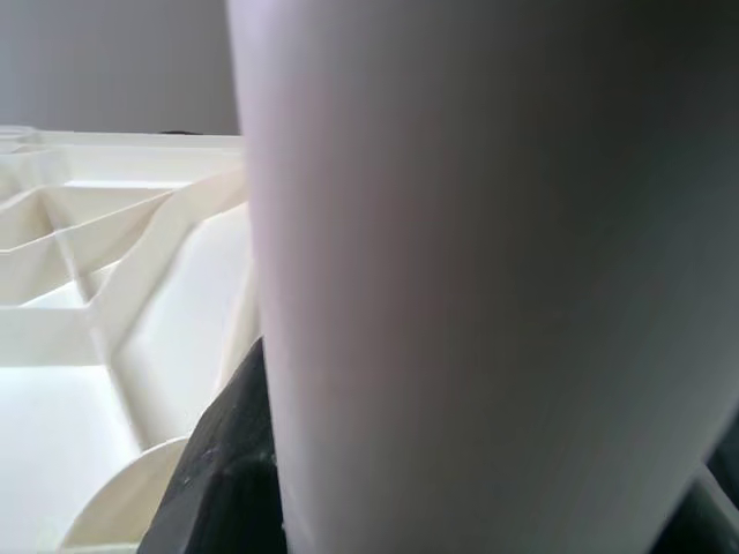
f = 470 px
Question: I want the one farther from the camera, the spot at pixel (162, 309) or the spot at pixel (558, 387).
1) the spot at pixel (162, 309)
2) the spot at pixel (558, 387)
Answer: 1

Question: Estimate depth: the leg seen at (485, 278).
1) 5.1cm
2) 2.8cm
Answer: 1

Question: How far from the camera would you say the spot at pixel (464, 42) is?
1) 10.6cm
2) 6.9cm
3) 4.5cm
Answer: 3

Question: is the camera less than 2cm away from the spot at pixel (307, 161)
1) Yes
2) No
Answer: 2

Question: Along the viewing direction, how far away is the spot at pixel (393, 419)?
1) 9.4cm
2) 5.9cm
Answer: 2

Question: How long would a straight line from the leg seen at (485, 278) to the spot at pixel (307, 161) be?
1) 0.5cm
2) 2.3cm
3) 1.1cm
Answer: 2

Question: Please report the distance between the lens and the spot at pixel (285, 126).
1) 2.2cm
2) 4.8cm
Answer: 2

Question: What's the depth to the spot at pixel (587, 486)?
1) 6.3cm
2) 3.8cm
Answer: 1

